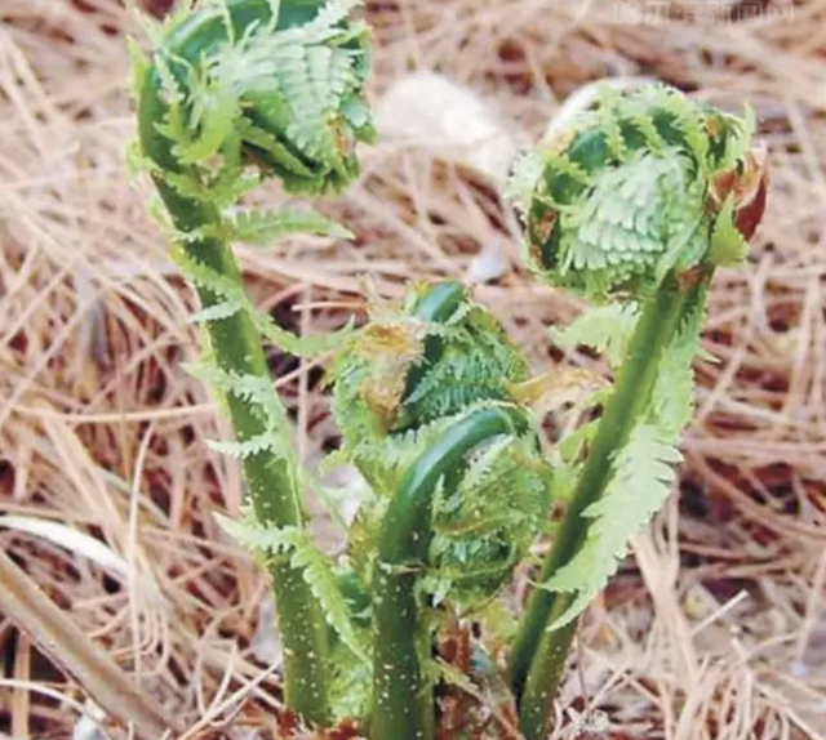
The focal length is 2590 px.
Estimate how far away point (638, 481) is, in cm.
47.7
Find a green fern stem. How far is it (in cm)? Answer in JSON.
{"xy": [263, 485], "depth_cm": 50.7}
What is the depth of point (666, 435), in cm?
48.1
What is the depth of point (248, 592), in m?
0.664
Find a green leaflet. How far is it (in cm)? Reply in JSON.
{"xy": [618, 516], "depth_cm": 48.0}
